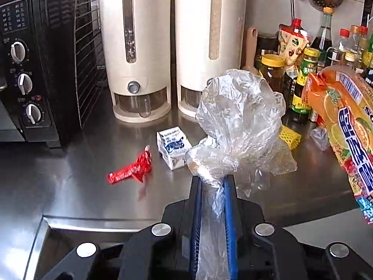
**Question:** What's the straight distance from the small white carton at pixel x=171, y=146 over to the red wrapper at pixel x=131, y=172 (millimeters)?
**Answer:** Best guess: 90mm.

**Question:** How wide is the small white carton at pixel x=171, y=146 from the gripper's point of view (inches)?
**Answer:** Approximately 2.3in.

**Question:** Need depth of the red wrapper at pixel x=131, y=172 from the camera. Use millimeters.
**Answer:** Roughly 401mm.

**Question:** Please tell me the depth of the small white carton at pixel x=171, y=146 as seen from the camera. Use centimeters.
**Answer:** Estimated at 44.4cm.

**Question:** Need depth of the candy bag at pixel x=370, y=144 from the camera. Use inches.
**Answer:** Maybe 6.5in.

